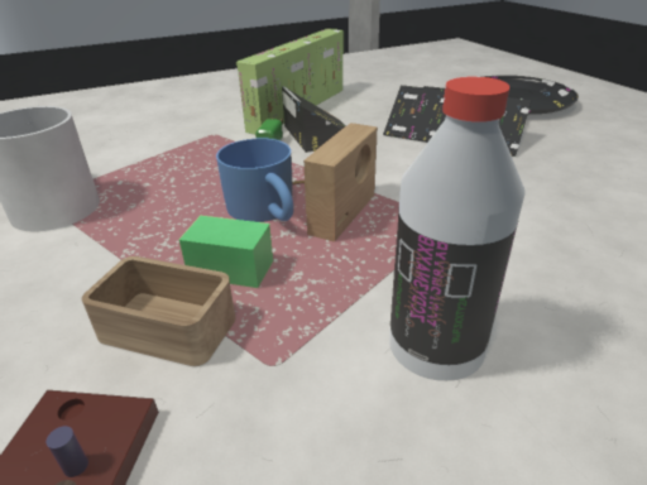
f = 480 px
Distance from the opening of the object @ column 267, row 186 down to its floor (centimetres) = 6
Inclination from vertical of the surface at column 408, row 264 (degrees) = 0
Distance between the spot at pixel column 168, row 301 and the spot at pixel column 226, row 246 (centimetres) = 6
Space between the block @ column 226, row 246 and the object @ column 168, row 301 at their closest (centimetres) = 3
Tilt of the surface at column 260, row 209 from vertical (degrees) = 3
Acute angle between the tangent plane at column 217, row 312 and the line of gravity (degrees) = 0
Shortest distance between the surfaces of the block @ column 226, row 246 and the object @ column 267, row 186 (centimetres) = 3
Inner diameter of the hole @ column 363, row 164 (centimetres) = 4
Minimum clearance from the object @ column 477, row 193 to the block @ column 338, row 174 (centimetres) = 11
